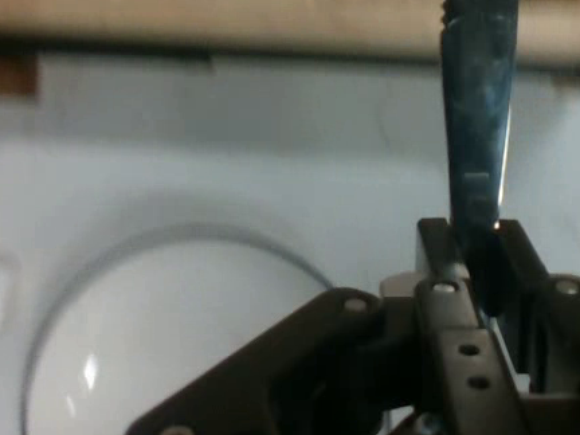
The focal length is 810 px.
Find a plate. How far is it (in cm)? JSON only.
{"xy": [160, 333], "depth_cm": 40.9}
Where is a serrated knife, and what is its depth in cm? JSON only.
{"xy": [479, 39], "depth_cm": 16.5}
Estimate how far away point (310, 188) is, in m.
0.41
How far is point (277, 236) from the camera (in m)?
0.41
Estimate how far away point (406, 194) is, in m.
0.41
